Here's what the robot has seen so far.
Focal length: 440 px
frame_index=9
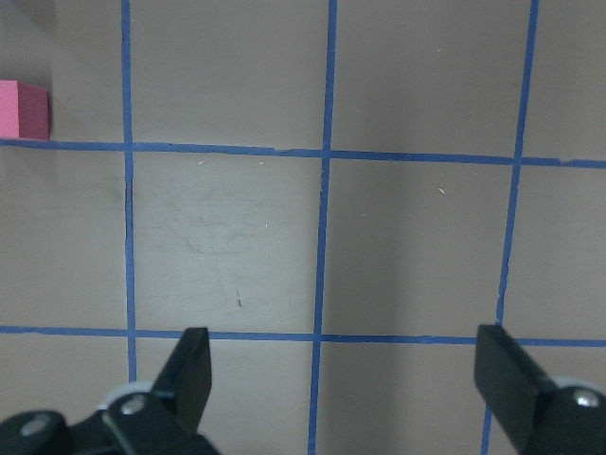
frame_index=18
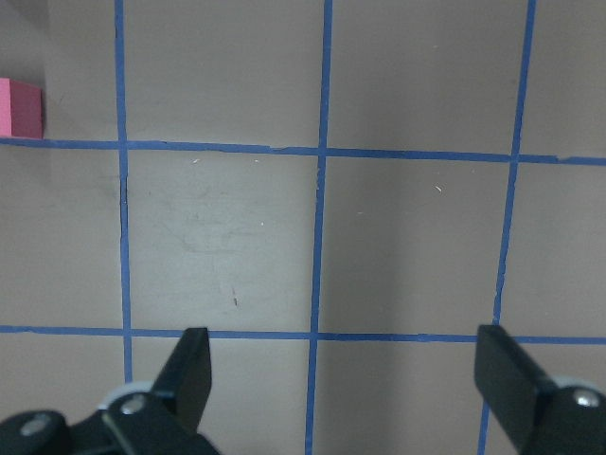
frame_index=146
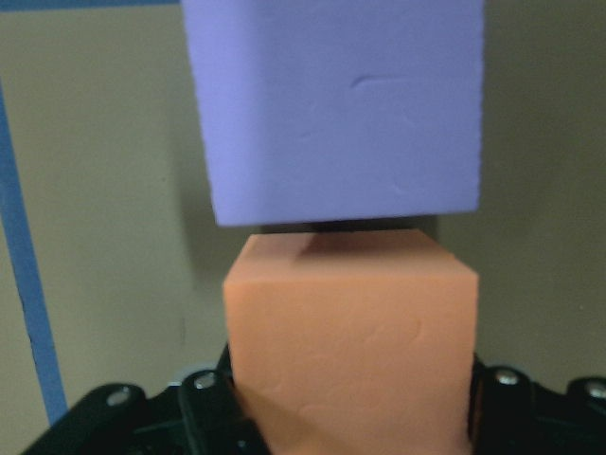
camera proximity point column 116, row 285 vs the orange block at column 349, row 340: The orange block at column 349, row 340.
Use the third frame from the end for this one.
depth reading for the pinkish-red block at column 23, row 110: 0.48 m.
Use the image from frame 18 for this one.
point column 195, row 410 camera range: 0.13 m.
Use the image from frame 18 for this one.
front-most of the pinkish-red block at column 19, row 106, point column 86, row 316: The pinkish-red block at column 19, row 106.
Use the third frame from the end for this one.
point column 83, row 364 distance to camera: 0.58 m.
